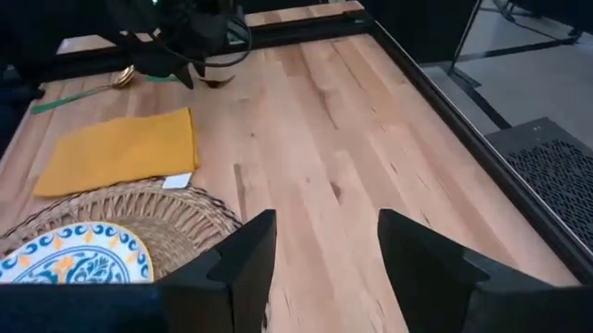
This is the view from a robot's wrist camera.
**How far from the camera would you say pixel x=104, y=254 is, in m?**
0.357 metres

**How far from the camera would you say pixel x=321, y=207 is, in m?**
0.409 metres

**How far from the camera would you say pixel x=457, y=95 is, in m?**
1.719 metres

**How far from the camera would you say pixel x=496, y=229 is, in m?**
0.381 metres

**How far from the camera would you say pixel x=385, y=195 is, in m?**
0.419 metres

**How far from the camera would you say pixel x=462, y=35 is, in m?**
1.797 metres

